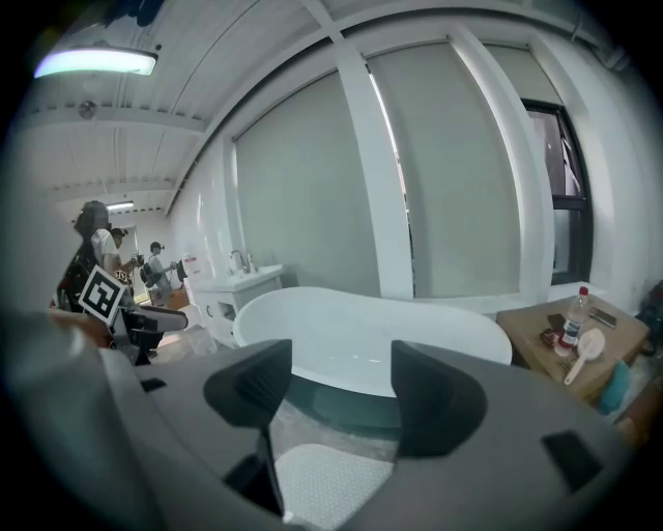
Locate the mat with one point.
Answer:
(323,481)

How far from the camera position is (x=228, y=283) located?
99.3 cm

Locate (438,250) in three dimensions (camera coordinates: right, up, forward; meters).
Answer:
(0.692, 0.096, 0.943)

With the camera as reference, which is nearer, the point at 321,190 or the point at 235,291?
the point at 235,291

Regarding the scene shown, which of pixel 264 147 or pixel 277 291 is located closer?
pixel 277 291

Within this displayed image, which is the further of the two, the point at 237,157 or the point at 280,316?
the point at 237,157

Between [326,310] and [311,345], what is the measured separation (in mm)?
256

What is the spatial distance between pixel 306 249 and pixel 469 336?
4.218ft

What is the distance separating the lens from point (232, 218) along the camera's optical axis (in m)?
1.63

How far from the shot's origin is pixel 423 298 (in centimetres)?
105.1

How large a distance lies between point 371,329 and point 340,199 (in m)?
0.94

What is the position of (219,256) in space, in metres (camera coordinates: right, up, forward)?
(-1.604, 0.110, 1.852)

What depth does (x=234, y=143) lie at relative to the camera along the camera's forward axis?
155.4 centimetres

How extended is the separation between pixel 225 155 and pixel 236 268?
1459mm

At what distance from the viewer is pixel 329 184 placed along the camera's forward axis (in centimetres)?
114.3

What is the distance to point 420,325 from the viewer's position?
793 millimetres

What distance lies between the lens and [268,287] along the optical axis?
3.981 feet

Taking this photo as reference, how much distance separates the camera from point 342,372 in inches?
32.66
